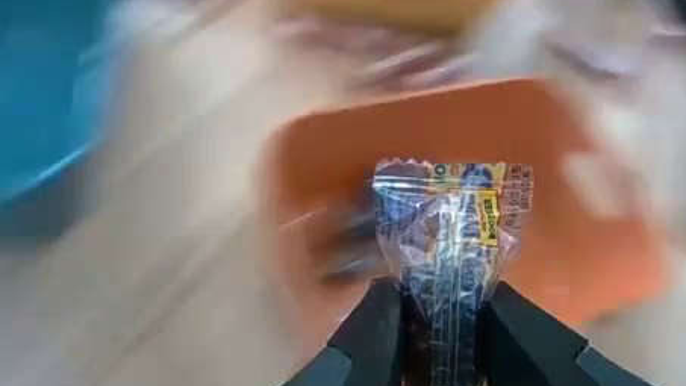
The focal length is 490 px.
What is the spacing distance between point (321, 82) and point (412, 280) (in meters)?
0.271

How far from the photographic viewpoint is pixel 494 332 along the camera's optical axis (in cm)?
8.0

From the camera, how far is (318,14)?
37.1 centimetres

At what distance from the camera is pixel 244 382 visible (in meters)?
0.247

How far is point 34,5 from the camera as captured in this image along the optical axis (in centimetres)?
30.9

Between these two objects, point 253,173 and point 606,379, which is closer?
point 606,379

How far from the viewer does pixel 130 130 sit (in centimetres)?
29.2

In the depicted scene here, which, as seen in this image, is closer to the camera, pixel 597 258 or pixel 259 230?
pixel 259 230

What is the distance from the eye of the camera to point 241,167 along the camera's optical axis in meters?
0.301

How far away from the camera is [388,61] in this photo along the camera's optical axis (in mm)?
371

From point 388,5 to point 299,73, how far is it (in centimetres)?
8.8

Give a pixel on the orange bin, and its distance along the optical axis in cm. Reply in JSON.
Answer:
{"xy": [551, 205], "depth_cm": 34.2}

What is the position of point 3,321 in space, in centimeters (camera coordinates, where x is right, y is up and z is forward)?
(-15.1, -5.8, 23.4)

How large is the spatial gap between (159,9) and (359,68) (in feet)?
0.438

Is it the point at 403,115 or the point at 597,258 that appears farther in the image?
the point at 597,258

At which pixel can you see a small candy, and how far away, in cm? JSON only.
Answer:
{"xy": [442, 241], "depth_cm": 9.2}

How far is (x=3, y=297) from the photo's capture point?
23.9 cm

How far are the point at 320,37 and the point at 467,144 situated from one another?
0.134m

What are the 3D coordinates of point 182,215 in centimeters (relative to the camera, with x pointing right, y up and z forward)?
(-8.6, -1.3, 27.8)
